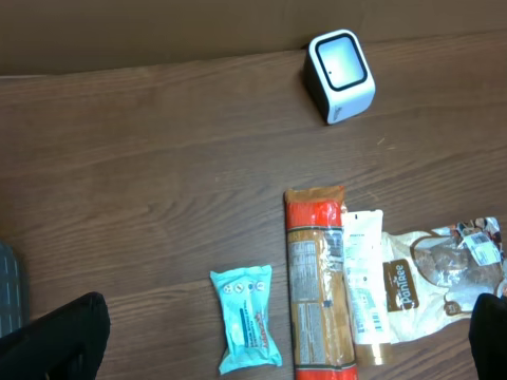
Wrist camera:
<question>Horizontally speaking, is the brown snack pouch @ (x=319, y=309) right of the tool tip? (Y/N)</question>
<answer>Y</answer>
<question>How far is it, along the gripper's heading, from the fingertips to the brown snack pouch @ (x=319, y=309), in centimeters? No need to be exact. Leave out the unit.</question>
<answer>27</answer>
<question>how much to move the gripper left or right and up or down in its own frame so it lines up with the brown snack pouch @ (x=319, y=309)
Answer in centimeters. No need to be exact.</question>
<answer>right 5, down 27</answer>
